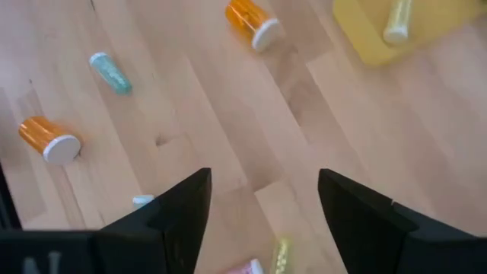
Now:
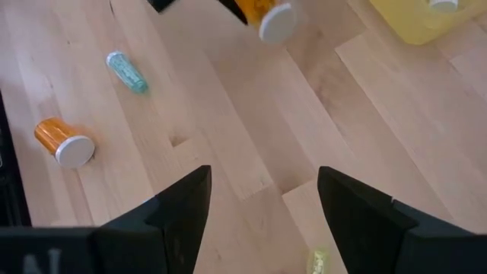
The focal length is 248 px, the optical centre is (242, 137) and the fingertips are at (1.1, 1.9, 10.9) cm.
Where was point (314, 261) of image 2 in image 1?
[279, 247]
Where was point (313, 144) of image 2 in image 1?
[283, 148]
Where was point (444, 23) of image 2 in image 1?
[395, 51]
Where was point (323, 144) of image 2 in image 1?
[291, 148]
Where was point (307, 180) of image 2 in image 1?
[276, 180]
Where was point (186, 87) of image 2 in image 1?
[169, 91]
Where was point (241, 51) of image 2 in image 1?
[223, 61]
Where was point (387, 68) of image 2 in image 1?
[348, 84]
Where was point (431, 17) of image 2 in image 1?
[386, 44]
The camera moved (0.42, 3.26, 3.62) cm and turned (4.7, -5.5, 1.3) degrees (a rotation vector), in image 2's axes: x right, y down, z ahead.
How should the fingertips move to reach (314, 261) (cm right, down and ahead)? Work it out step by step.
In image 1: (279, 247)
Lens distortion: small, but there's too little parallax to triangulate reliably
Depth by eye ~ 26.5 cm
Right of the camera ~ 7.7 cm
Down from the camera ~ 13.4 cm
Offset = (right, down, depth) - fingertips = (7.7, 13.4, 26.5) - (1.1, 1.9, 10.9) = (6.6, 11.5, 15.6) cm
Between the fingers? no
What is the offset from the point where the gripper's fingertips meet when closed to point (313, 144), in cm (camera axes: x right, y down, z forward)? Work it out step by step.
In image 1: (283, 148)
Lens distortion: small
Corrected for the turn = (283, 148) rotated by (-4.7, 5.5, -1.3) degrees = (309, 168)
Parallax in y = 168 - 144 = 24 px
Pixels from centre = 168 - 137 = 31 px
Depth = (focal length * move down - pixels from centre * move ahead) / parallax = (248 * 3.26 - 31 * 3.62) / 24 = (808.48 - 112.22) / 24 = 696.26 / 24 = 29.0 cm
Right of the camera ~ 8.4 cm
Down from the camera ~ 0.7 cm
Offset = (right, down, depth) - fingertips = (8.4, 0.7, 29.0) - (1.1, 1.9, 10.9) = (7.3, -1.2, 18.1) cm
Between the fingers? no
